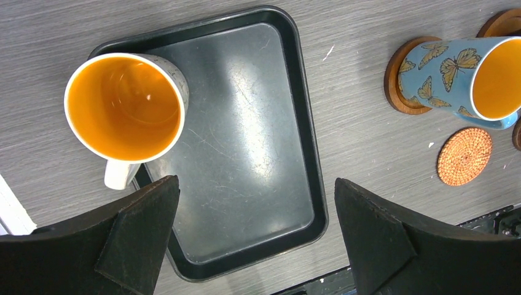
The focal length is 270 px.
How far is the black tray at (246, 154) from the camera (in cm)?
37.1
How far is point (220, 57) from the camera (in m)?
0.322
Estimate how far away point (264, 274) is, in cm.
45.1
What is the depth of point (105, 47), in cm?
27.3
